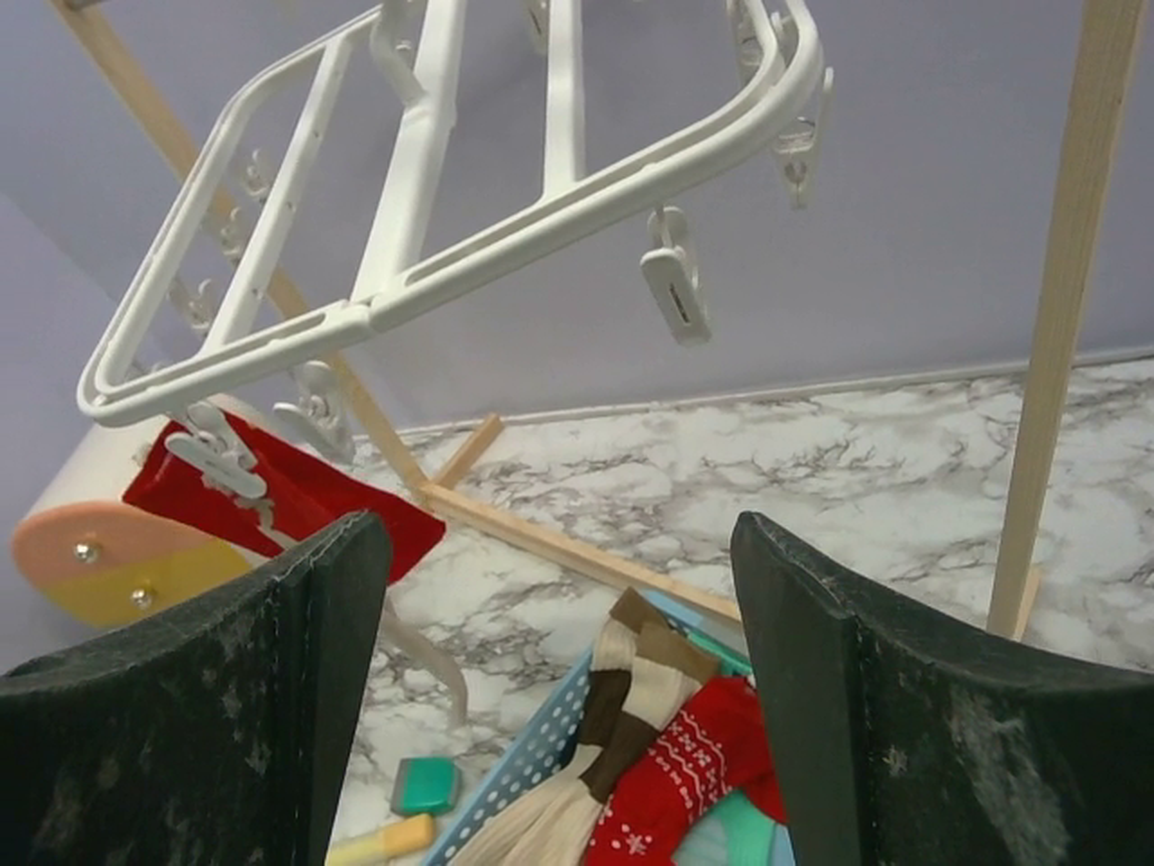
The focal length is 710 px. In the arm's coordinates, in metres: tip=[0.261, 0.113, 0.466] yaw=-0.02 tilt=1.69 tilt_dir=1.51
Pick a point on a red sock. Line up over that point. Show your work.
Red sock: pixel (711, 749)
Where the gripper would land: below the image
Error right in the image ≈ -0.030 m
Error up in the image ≈ 0.118 m
Image right, in the arm's axes = (cos(yaw), sin(yaw)) = (cos(-0.02), sin(-0.02)) = (1.000, -0.020)
Image up, in the arm's axes = (-sin(yaw), cos(yaw)) = (0.020, 1.000)
Move = error right · image right + error up · image up = -0.030 · (1.000, -0.020) + 0.118 · (0.020, 1.000) = (-0.028, 0.119) m
New position = tip + move = (0.261, 0.113) + (-0.028, 0.119) = (0.233, 0.232) m
Distance to move = √((-0.028)² + 0.119²) = 0.122 m
Lined up to begin with (within 0.02 m)? 0.122 ≥ 0.02, so no
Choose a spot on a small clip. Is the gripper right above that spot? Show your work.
Small clip: pixel (671, 262)
Where the gripper would land: below the image
Error right in the image ≈ 0.034 m
Error up in the image ≈ 0.123 m
Image right, in the arm's axes = (cos(yaw), sin(yaw)) = (cos(-0.02), sin(-0.02)) = (1.000, -0.020)
Image up, in the arm's axes = (-sin(yaw), cos(yaw)) = (0.020, 1.000)
Move = error right · image right + error up · image up = 0.034 · (1.000, -0.020) + 0.123 · (0.020, 1.000) = (0.036, 0.122) m
New position = tip + move = (0.261, 0.113) + (0.036, 0.122) = (0.297, 0.235) m
Distance to move = √(0.036² + 0.122²) = 0.127 m
Lined up (within 0.02 m)? 0.127 ≥ 0.02, so no
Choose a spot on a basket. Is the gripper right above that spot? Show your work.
Basket: pixel (538, 753)
Where the gripper would land: below the image
Error right in the image ≈ -0.161 m
Error up in the image ≈ 0.134 m
Image right, in the arm's axes = (cos(yaw), sin(yaw)) = (cos(-0.02), sin(-0.02)) = (1.000, -0.020)
Image up, in the arm's axes = (-sin(yaw), cos(yaw)) = (0.020, 1.000)
Move = error right · image right + error up · image up = -0.161 · (1.000, -0.020) + 0.134 · (0.020, 1.000) = (-0.158, 0.137) m
New position = tip + move = (0.261, 0.113) + (-0.158, 0.137) = (0.103, 0.250) m
Distance to move = √((-0.158)² + 0.137²) = 0.209 m
Lined up (within 0.02 m)? 0.209 ≥ 0.02, so no
